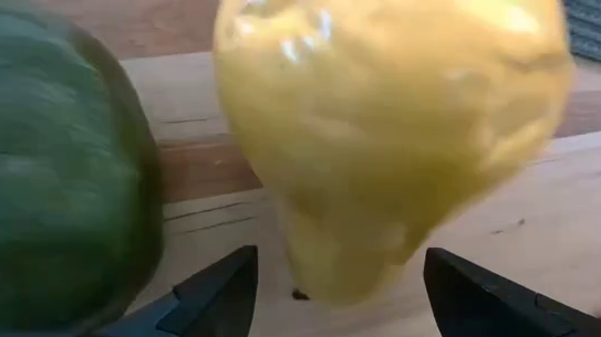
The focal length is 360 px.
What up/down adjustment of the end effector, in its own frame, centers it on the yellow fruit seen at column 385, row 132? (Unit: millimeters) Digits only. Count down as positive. -45
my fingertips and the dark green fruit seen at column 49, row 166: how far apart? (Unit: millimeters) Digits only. 78
